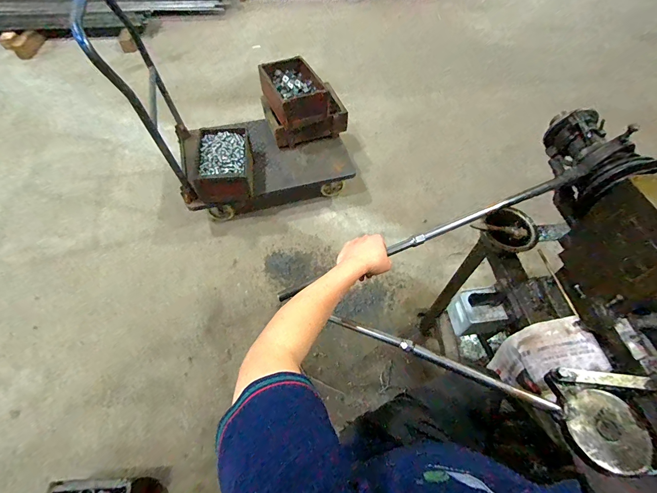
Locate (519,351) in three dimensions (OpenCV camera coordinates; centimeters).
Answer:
(43.1, 23.7, 71.9)

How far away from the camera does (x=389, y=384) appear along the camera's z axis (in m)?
1.31

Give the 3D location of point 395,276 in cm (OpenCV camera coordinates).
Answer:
(33.5, 15.0, 160.0)

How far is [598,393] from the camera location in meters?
0.46

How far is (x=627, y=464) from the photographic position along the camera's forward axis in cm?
40.6

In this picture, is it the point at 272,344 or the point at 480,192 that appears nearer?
the point at 272,344

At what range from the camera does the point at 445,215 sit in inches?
70.65

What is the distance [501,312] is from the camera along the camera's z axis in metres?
0.76

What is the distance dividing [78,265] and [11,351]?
438 millimetres

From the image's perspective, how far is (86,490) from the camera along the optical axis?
0.99 metres

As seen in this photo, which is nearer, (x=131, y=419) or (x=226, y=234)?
(x=131, y=419)

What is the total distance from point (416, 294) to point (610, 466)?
1.13 m

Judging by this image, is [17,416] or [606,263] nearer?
[606,263]

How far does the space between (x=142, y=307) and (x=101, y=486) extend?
677mm

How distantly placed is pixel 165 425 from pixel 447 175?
1885 mm

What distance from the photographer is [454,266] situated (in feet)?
4.98

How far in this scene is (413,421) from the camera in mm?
586

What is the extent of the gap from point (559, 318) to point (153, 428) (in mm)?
1366

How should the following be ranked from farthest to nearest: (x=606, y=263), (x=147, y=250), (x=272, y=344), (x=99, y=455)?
1. (x=147, y=250)
2. (x=99, y=455)
3. (x=606, y=263)
4. (x=272, y=344)

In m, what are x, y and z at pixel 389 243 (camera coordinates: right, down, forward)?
(0.338, -0.017, 1.761)

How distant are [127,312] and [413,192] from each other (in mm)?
1612

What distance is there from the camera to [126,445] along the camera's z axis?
1163mm

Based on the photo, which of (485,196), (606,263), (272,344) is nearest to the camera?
(272,344)
